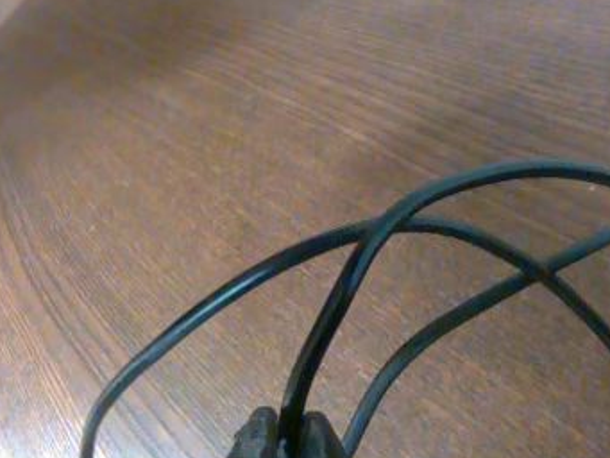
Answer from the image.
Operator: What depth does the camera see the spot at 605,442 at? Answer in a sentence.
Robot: The range from the camera to the spot at 605,442 is 16.4 centimeters.
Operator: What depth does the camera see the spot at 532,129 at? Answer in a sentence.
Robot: The range from the camera to the spot at 532,129 is 22.7 centimeters.
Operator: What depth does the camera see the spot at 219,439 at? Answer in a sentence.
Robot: The range from the camera to the spot at 219,439 is 22.6 centimeters.
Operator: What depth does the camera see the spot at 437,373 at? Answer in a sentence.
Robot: The range from the camera to the spot at 437,373 is 19.7 centimeters.
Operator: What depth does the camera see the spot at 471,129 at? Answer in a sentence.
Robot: The range from the camera to the spot at 471,129 is 24.2 centimeters.
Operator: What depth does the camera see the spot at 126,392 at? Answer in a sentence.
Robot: The range from the camera to the spot at 126,392 is 26.2 centimeters.
